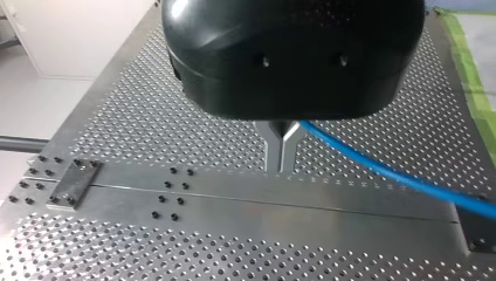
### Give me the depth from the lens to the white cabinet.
182 cm

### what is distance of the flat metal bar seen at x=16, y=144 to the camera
71 cm

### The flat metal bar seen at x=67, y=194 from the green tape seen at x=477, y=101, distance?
77 cm

